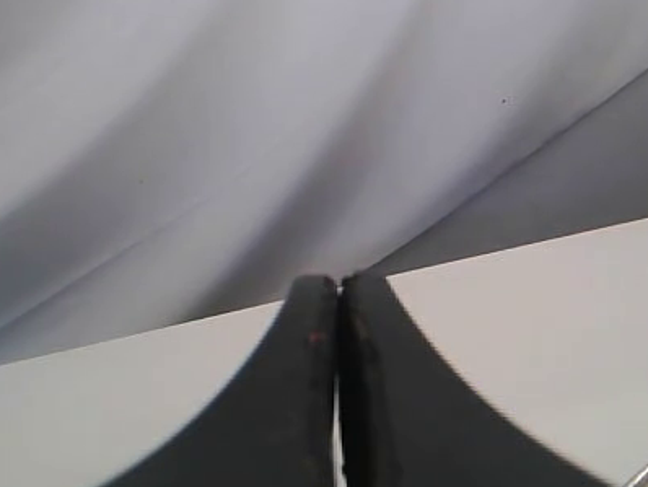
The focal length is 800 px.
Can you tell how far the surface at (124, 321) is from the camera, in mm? The depth is 763 millimeters.
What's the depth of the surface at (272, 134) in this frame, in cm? Estimated at 69.1 centimeters.
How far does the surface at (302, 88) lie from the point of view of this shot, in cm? Looks like 67.4 centimeters.
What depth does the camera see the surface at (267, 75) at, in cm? About 66.7 centimeters from the camera.
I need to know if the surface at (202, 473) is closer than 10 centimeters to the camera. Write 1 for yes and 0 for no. 1
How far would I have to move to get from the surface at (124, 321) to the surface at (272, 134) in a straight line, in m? Somewhere around 0.229 meters.
